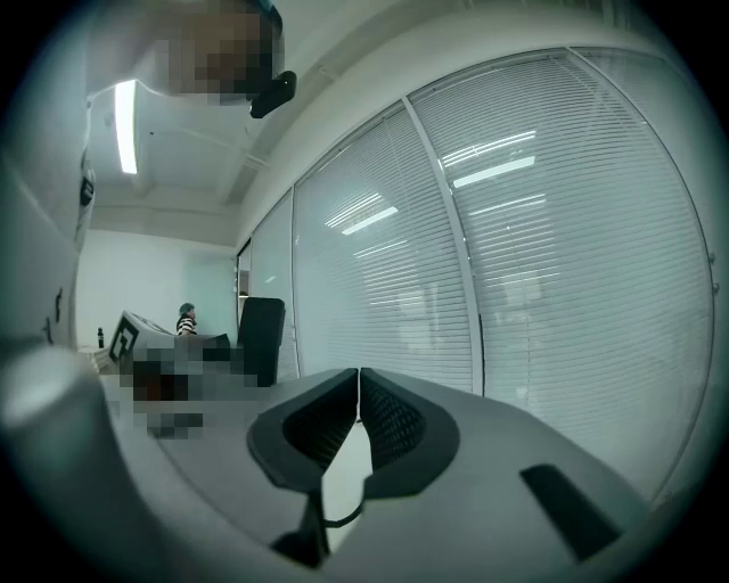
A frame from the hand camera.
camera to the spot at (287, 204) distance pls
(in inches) 53.0 in
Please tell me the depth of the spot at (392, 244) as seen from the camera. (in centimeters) 73.2 cm
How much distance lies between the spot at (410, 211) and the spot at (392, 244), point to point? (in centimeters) 16.2 cm
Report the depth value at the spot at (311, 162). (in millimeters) 1118 mm
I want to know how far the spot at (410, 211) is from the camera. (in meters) 0.681 m
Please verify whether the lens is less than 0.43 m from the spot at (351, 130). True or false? false
